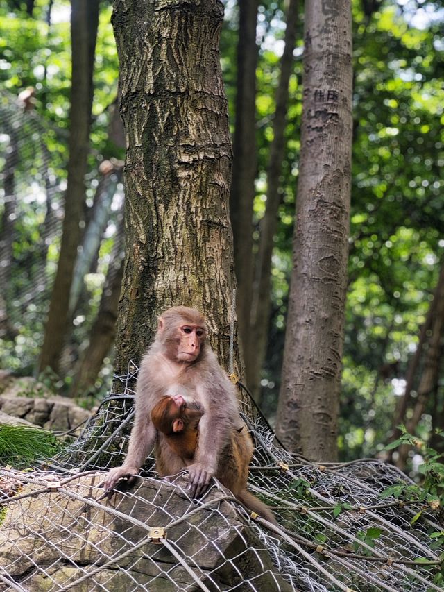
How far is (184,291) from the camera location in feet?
13.8

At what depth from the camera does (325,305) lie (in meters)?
5.54

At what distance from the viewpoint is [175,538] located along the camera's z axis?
2.93 m

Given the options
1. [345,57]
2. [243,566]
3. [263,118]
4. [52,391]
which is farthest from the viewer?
[263,118]

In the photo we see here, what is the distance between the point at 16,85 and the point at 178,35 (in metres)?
7.87

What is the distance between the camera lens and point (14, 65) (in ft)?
38.4

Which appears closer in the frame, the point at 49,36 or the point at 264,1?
the point at 264,1

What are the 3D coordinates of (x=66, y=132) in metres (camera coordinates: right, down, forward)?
(-2.16, -2.27, 9.66)

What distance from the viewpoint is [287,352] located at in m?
5.68

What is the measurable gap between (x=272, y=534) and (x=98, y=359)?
545cm

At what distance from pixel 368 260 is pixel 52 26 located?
858 cm

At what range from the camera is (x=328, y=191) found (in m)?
5.63

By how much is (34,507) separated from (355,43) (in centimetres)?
907

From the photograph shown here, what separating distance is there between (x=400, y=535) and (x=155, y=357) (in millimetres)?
1737

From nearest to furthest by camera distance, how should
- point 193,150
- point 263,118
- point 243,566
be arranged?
point 243,566, point 193,150, point 263,118

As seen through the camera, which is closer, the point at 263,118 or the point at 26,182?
the point at 26,182

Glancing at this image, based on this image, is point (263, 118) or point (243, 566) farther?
point (263, 118)

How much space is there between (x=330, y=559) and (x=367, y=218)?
7.69m

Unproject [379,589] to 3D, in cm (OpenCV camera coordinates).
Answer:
(74, 137, 325)

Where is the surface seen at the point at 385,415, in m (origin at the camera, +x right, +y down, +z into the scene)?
(3.10, 2.27, 13.20)

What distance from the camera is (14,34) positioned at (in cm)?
1235

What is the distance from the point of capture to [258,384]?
865 cm

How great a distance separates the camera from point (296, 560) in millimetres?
3543
